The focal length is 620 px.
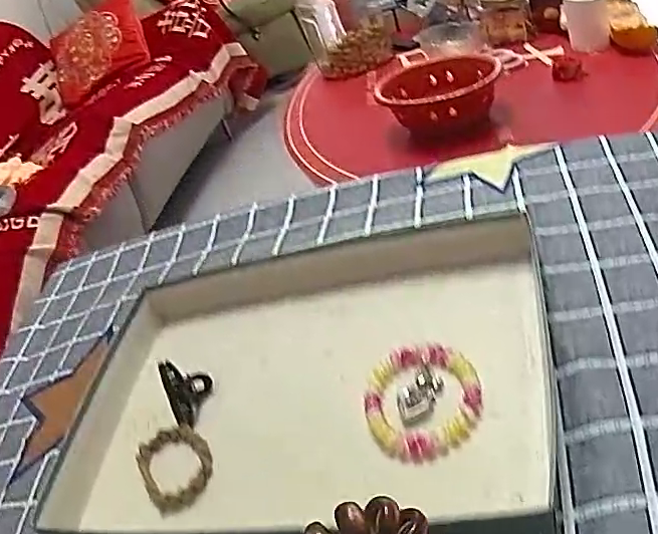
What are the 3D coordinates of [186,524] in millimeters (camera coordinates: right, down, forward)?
(-81, 136, 310)

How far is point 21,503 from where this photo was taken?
1.262 ft

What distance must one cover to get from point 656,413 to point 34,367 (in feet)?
1.660

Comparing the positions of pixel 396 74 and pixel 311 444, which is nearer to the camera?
pixel 311 444

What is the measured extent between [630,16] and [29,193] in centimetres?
131.9

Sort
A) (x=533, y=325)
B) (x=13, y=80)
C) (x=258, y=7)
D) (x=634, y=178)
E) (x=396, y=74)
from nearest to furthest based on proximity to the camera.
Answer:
(x=533, y=325) → (x=634, y=178) → (x=396, y=74) → (x=13, y=80) → (x=258, y=7)

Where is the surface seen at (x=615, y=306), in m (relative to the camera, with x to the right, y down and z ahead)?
(0.164, 0.018, 0.330)

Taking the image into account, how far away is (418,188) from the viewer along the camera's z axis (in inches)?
20.05

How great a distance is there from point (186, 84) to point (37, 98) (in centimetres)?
60.2

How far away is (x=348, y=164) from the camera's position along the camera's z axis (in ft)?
2.872

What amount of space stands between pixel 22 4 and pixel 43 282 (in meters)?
2.086

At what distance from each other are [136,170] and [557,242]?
1432 mm

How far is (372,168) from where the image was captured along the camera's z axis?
0.839 meters

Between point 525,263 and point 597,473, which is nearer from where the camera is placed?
point 597,473

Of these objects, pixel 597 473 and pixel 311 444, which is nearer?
pixel 597 473

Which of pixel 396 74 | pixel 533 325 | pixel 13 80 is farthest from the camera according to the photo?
pixel 13 80

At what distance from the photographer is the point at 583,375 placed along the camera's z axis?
0.972ft

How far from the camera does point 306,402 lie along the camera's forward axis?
350 millimetres

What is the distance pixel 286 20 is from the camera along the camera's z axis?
244.1cm

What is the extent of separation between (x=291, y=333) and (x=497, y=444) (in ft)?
0.552

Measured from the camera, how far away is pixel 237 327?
17.12 inches

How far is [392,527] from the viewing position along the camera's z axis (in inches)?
4.13

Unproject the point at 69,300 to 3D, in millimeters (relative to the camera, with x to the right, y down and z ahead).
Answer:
(-266, 23, 598)
